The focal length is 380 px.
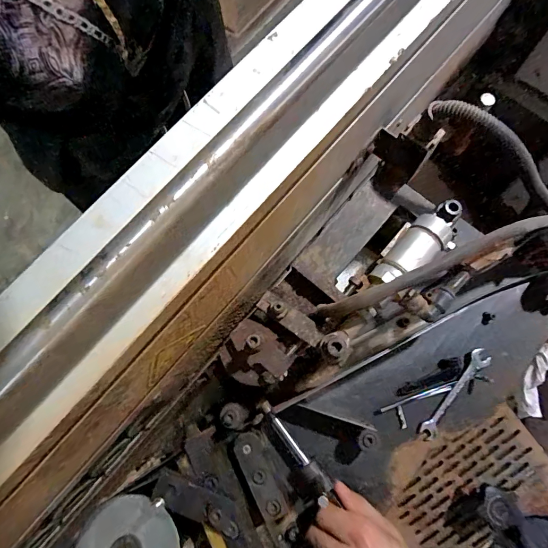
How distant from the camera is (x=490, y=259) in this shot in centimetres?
32.9

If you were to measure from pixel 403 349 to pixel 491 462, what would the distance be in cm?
18.9

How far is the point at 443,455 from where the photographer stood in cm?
47.2

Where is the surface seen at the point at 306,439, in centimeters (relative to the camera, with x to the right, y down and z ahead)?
(3.6, 18.6, 42.2)

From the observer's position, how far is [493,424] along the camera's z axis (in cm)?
47.8

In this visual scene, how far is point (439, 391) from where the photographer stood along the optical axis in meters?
0.428

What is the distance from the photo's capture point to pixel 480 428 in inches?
18.78

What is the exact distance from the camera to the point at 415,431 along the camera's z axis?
41.7cm

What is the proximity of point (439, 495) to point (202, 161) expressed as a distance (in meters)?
0.489

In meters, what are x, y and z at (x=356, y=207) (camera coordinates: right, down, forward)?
(0.082, -0.066, 0.375)

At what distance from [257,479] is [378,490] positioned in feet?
0.466

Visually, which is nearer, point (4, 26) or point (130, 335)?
point (130, 335)

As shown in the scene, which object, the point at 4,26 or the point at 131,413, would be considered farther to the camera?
the point at 131,413

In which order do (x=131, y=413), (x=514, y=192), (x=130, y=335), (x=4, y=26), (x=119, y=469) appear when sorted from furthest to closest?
(x=514, y=192)
(x=119, y=469)
(x=131, y=413)
(x=4, y=26)
(x=130, y=335)

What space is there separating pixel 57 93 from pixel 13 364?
0.751ft

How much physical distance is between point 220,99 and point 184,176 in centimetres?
9.4

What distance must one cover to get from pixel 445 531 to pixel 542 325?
10.71 inches

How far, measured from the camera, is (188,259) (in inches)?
8.68

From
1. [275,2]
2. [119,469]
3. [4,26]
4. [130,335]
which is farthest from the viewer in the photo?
[275,2]

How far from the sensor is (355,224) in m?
0.368

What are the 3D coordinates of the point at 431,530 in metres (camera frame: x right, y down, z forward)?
(0.191, 0.310, 0.455)

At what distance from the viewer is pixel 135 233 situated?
6.96 inches

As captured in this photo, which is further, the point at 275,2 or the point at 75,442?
the point at 275,2
